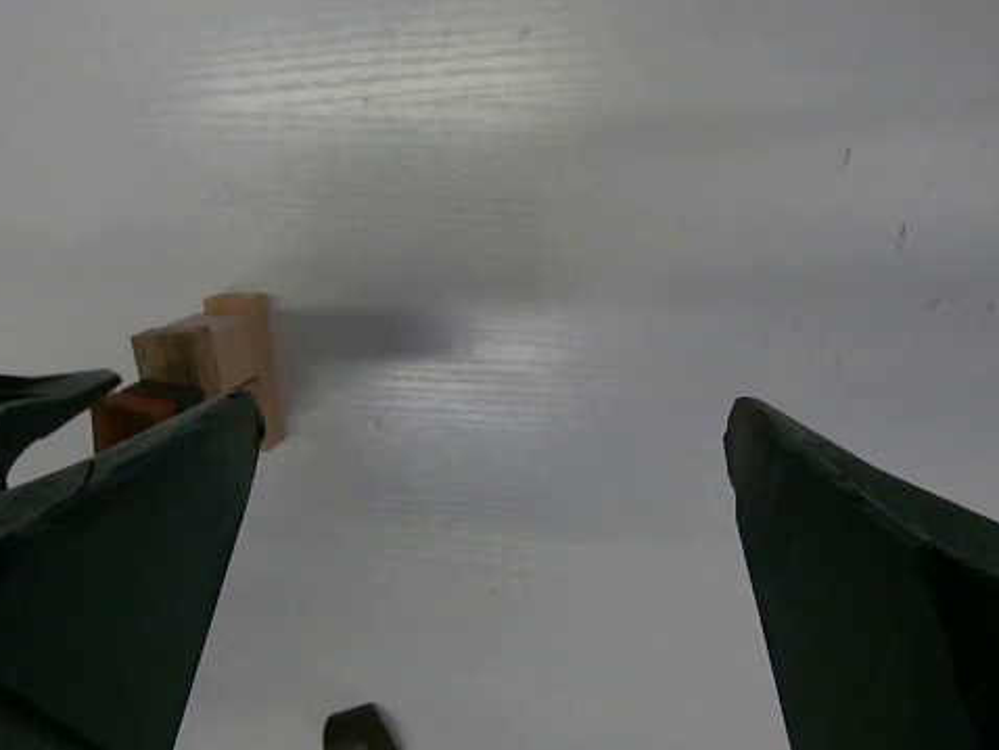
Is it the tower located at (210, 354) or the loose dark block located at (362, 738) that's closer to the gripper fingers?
the tower
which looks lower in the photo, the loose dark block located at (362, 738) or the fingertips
the loose dark block located at (362, 738)
